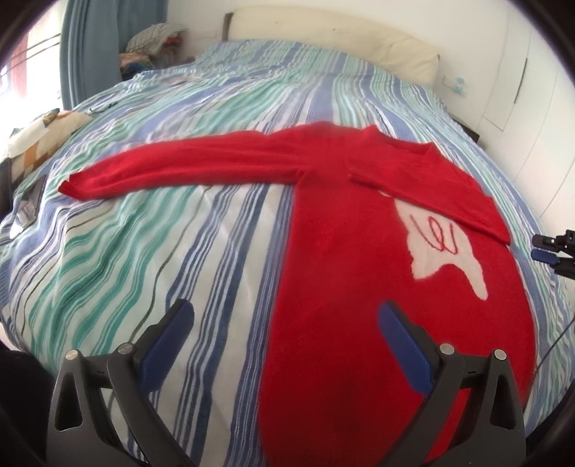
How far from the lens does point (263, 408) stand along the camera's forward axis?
9.6 centimetres

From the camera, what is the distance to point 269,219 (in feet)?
0.641

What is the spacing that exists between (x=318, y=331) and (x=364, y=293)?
4.8 cm

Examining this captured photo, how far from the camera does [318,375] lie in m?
0.113

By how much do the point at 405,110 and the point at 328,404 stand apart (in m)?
0.941

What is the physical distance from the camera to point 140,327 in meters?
0.114

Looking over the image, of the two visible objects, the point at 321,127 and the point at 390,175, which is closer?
the point at 390,175

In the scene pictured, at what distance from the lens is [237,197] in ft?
0.684

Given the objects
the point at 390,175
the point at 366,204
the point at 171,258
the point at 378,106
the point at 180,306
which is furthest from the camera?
the point at 378,106

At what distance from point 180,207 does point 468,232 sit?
346mm

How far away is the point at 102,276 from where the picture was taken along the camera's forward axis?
130 millimetres

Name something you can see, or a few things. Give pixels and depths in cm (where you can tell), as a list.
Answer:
- red sweater (359, 287): 15.9 cm
- cream headboard (341, 40)
- patterned cushion (32, 137)

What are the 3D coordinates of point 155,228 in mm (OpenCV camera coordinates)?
(-114, -8, 171)

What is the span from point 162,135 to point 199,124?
6.7 centimetres

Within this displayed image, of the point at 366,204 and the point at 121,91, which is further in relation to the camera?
the point at 121,91

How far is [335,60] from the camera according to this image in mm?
1052

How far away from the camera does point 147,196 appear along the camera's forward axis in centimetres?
19.6

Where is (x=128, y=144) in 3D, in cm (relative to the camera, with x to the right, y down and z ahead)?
(-25.1, -14.9, 26.7)
